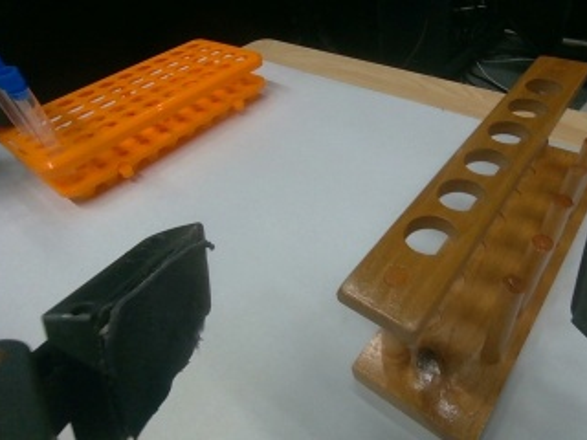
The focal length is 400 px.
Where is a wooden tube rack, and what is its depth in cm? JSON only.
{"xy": [448, 283], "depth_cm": 15.4}
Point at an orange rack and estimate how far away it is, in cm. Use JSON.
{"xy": [125, 120], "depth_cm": 35.8}
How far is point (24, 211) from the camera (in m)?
0.354
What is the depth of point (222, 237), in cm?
30.5
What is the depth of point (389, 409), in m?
0.202
